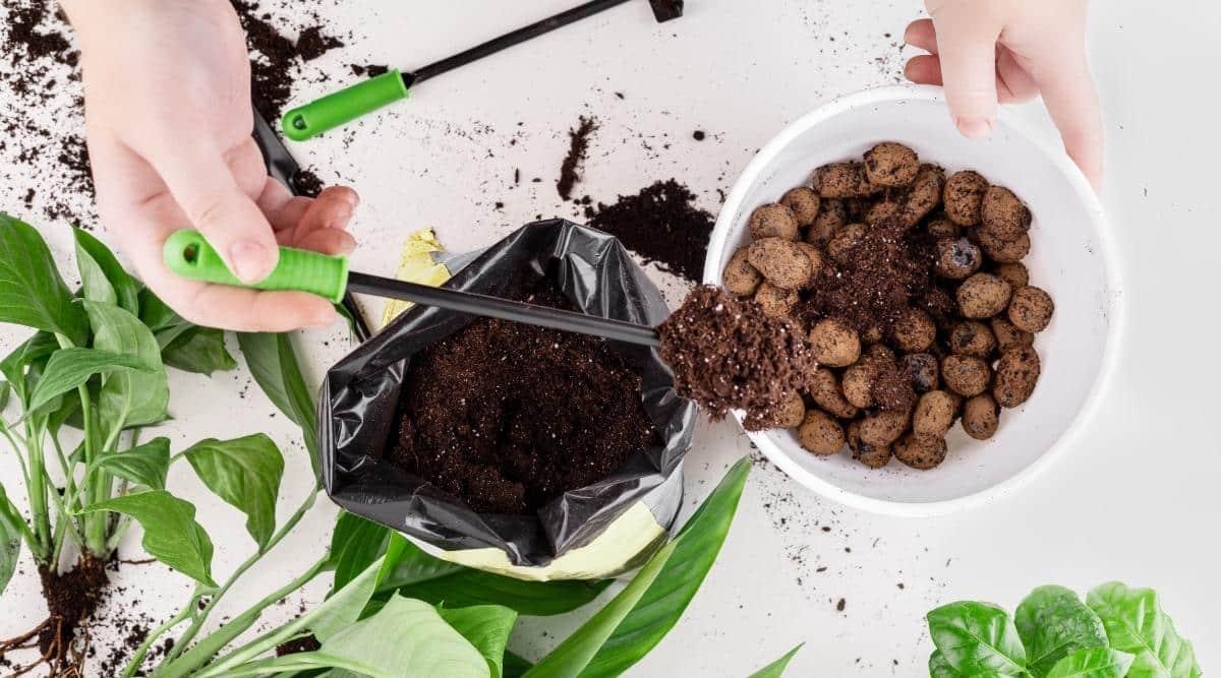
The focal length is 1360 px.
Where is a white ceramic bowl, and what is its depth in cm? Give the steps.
Pixel: (1049, 264)
Edges: (887, 89), (1024, 481)
Span in the image = √((1024 - 887)² + (481 - 89)²) = 415 px
Actual span ≈ 19.2 cm
Depth = focal length × actual span / span in the image = 1360 × 19.2 / 415 = 62.9 cm
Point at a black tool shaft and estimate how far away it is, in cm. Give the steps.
Pixel: (502, 310)
Edges: (348, 281), (658, 342)
Span in the image = √((658 - 348)² + (342 - 281)²) = 316 px
Actual span ≈ 11.9 cm
Depth = focal length × actual span / span in the image = 1360 × 11.9 / 316 = 51.2 cm
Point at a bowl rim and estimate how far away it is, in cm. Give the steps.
Pixel: (1113, 304)
Edges: (831, 103), (1030, 480)
Span in the image = √((1030 - 831)² + (480 - 103)²) = 426 px
Actual span ≈ 18.9 cm
Depth = focal length × actual span / span in the image = 1360 × 18.9 / 426 = 60.3 cm
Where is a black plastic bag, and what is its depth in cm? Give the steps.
Pixel: (425, 325)
Edges: (330, 494), (666, 311)
Span in the image = √((666 - 330)² + (494 - 311)²) = 383 px
Actual span ≈ 17.4 cm
Depth = focal length × actual span / span in the image = 1360 × 17.4 / 383 = 61.8 cm
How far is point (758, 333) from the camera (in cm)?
51.8
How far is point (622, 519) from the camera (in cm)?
60.3
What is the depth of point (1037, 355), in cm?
64.3
